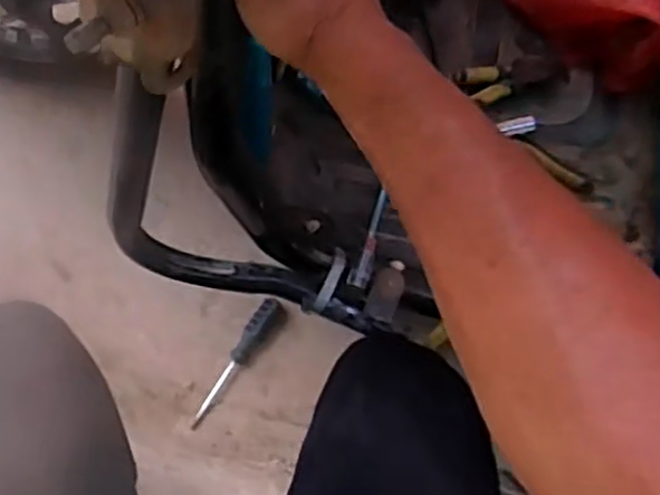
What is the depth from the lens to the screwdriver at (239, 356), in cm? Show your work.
Opposite edges: (285, 307), (190, 426)
Actual size across the view ≈ 19.9 cm
Apparent size = √((285 - 190)² + (426 - 307)²) = 152 px
Focal length ≈ 750 px
Depth = focal length × actual size / apparent size = 750 × 19.9 / 152 = 98.2 cm
